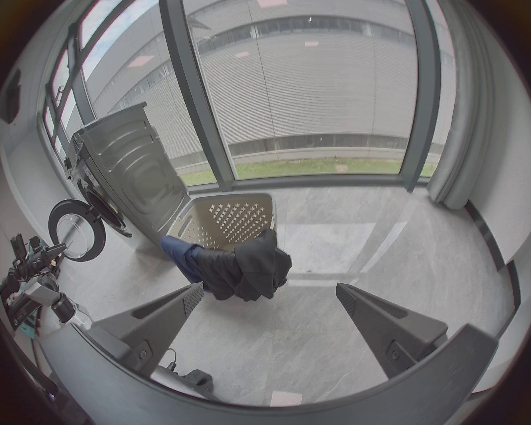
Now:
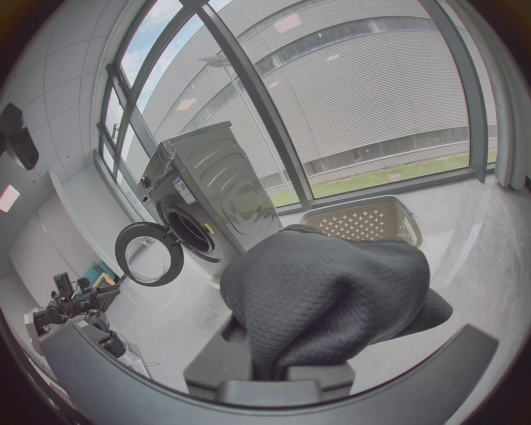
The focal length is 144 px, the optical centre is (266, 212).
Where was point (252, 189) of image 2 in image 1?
[159, 169]
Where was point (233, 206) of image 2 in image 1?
[135, 188]
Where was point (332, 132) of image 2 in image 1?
[256, 117]
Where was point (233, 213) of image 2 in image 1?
[135, 194]
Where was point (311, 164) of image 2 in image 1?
[233, 146]
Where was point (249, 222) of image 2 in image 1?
[152, 201]
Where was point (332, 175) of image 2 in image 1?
[253, 159]
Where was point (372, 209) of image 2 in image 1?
[253, 202]
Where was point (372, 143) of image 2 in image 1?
[294, 134]
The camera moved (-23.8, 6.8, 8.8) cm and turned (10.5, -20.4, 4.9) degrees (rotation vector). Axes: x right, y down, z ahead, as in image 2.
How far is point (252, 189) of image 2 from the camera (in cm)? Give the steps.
Same point in image 1: (159, 169)
Lens distortion: too large to triangulate
Estimated depth: about 72.9 cm
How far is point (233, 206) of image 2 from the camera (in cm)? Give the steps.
Same point in image 1: (135, 188)
Lens distortion: too large to triangulate
Estimated depth: about 60.1 cm
